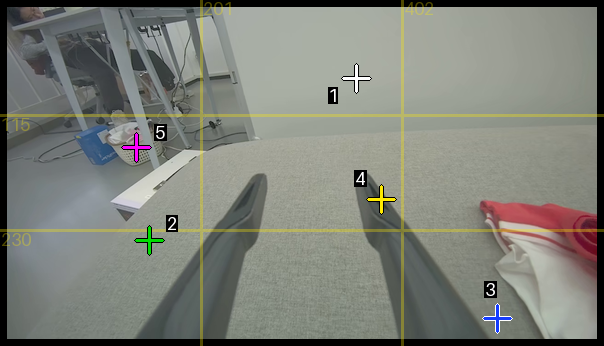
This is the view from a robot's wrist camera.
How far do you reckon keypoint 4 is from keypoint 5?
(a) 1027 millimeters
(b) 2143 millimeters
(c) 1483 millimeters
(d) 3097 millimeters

(c) 1483 millimeters

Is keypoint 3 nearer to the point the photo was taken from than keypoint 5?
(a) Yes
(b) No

(a) Yes

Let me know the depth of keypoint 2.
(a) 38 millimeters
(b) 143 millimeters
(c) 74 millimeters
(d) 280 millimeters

(d) 280 millimeters

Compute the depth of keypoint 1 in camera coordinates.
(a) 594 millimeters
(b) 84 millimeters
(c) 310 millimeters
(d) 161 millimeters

(a) 594 millimeters

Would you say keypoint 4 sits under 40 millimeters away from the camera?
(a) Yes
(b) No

(b) No

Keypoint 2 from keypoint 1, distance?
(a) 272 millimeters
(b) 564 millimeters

(b) 564 millimeters

